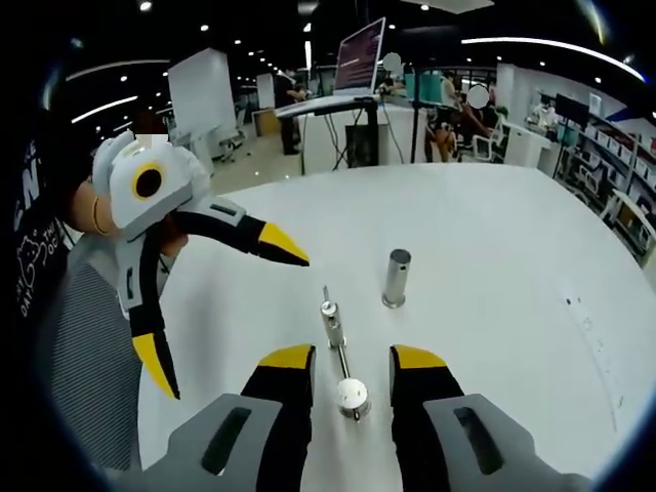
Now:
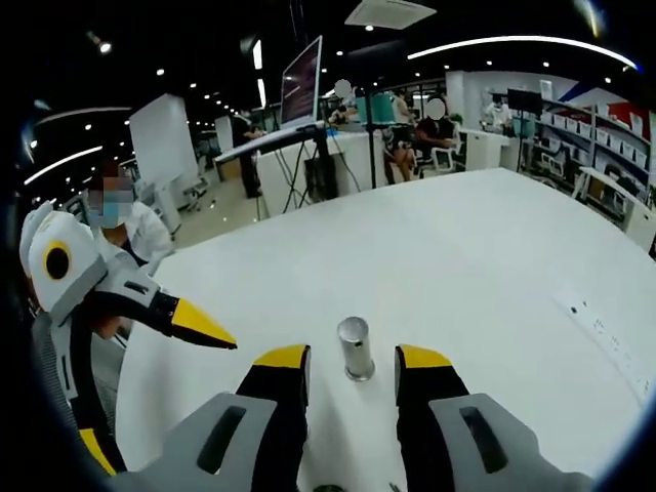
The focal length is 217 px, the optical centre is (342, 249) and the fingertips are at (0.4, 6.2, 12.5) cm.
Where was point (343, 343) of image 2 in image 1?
[391, 265]
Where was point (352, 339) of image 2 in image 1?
[400, 262]
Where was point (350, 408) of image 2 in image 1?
[380, 330]
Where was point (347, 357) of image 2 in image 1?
[389, 281]
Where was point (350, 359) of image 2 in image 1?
[390, 284]
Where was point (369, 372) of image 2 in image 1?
[400, 302]
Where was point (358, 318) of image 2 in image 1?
[405, 250]
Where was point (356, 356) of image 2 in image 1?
[397, 281]
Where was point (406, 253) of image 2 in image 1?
[440, 221]
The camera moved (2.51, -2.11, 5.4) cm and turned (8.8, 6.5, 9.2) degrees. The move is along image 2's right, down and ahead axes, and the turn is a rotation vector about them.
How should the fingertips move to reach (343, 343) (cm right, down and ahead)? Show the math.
Match in image 1: (391, 265)
Lens distortion: too large to triangulate
Depth ≈ 13.1 cm
Right of the camera ≈ 0.1 cm
Down from the camera ≈ 6.1 cm
Offset = (right, down, depth) - fingertips = (0.1, 6.1, 13.1) - (0.4, 6.2, 12.5) = (-0.3, -0.1, 0.6) cm
Is that point where the fingertips would close? maybe
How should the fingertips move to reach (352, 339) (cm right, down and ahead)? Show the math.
Match in image 1: (400, 262)
Lens distortion: too large to triangulate
Depth ≈ 12.5 cm
Right of the camera ≈ 0.6 cm
Down from the camera ≈ 5.5 cm
Offset = (right, down, depth) - fingertips = (0.6, 5.5, 12.5) - (0.4, 6.2, 12.5) = (0.2, -0.7, 0.0) cm
Is that point where the fingertips would close? yes
